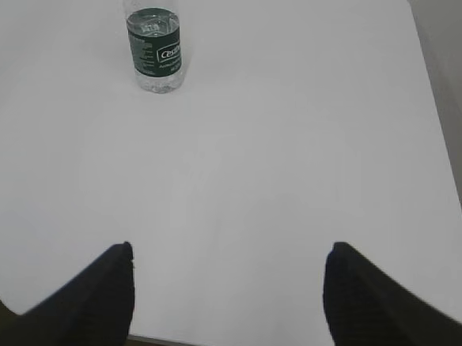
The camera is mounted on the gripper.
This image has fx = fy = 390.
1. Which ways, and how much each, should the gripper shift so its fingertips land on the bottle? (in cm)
left 7.4 cm / up 2.1 cm / forward 35.9 cm
